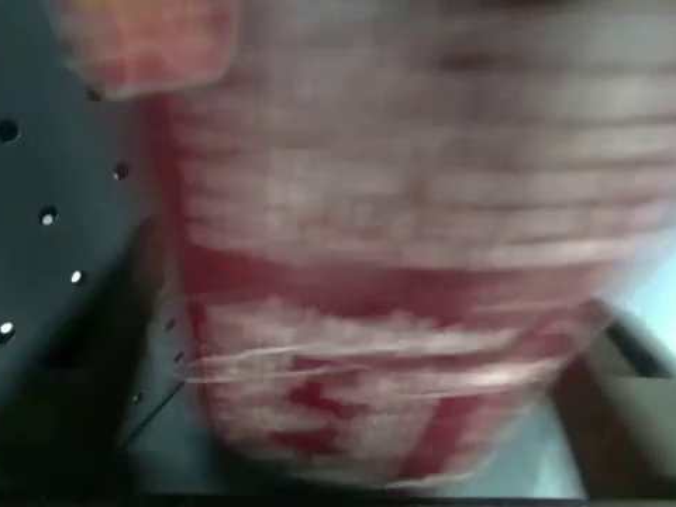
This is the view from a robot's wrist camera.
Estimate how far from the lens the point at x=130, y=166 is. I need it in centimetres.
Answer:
I'd say 13.8 cm.
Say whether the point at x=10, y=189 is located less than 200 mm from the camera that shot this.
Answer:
yes
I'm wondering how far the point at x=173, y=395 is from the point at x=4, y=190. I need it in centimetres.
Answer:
About 12.4 cm, straight-line.
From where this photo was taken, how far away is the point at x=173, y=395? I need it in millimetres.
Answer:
It's 201 mm away.
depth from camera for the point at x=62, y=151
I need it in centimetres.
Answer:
That's 11.5 cm.
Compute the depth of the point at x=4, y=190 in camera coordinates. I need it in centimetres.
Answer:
The point at x=4, y=190 sits about 10.5 cm away.
